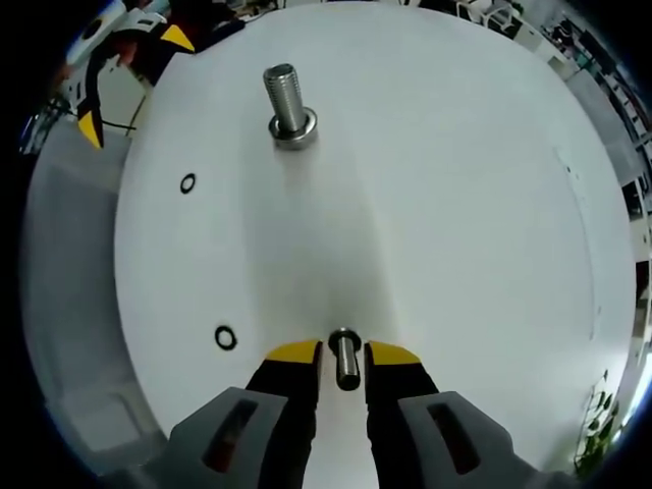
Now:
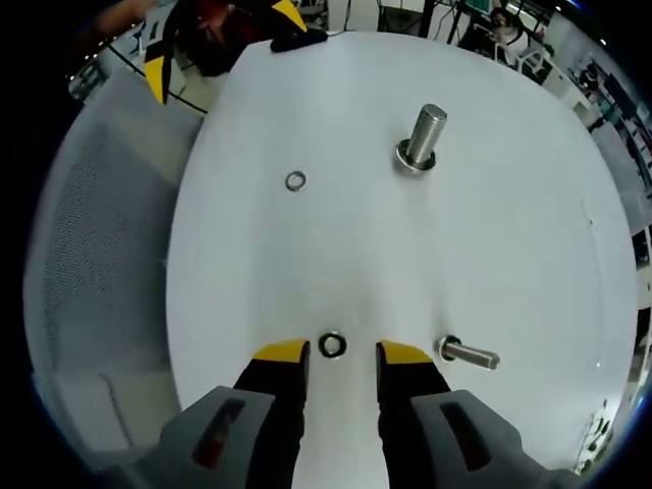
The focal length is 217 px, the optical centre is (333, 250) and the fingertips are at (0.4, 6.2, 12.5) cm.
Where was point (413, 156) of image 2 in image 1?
[287, 126]
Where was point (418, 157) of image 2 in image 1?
[293, 125]
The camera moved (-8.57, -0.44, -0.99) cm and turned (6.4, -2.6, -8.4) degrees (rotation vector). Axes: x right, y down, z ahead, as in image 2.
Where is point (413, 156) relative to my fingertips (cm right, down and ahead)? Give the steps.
Match in image 1: (287, 126)
Lens distortion: too large to triangulate
Depth by eye: about 15.1 cm
Right of the camera: about 6.2 cm
Down from the camera: about -7.4 cm
Offset = (right, down, depth) - fingertips = (6.2, -7.4, 15.1) - (0.4, 6.2, 12.5) = (5.8, -13.6, 2.6) cm
Between the fingers? no
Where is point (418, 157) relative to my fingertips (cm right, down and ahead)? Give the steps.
Match in image 1: (293, 125)
Lens distortion: too large to triangulate
Depth by eye: about 14.8 cm
Right of the camera: about 6.5 cm
Down from the camera: about -7.2 cm
Offset = (right, down, depth) - fingertips = (6.5, -7.2, 14.8) - (0.4, 6.2, 12.5) = (6.1, -13.4, 2.3) cm
Between the fingers? no
